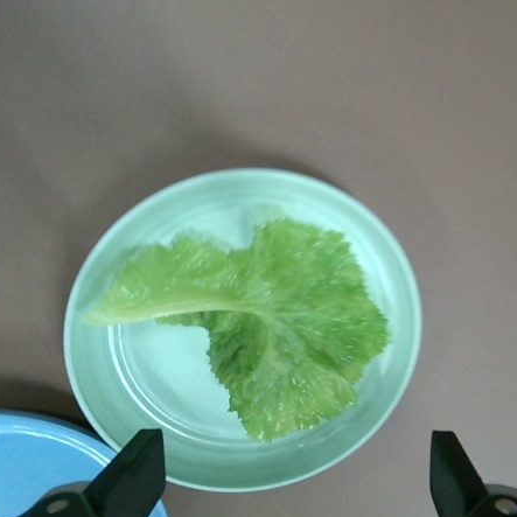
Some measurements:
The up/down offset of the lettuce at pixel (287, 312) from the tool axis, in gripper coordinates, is 3.7 centimeters up.
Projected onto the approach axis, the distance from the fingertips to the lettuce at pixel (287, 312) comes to 10.4 centimeters.
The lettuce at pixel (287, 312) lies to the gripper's left.
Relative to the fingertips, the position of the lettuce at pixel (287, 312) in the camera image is higher.
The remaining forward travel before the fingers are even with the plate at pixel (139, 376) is 10.0 centimeters.
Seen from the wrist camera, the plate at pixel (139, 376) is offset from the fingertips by 9.9 centimeters to the left.
